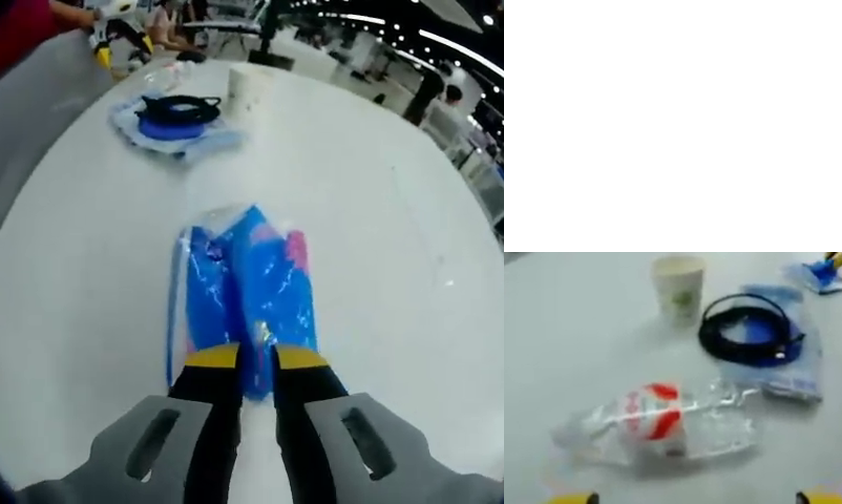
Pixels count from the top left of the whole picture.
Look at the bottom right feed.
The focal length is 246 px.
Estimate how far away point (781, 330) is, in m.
0.273
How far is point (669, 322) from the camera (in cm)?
31.8
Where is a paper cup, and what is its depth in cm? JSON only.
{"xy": [679, 283], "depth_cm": 26.4}
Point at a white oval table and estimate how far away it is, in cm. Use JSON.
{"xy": [548, 342], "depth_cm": 31.4}
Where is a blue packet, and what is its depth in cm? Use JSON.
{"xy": [819, 275], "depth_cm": 39.5}
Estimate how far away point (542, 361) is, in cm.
28.8
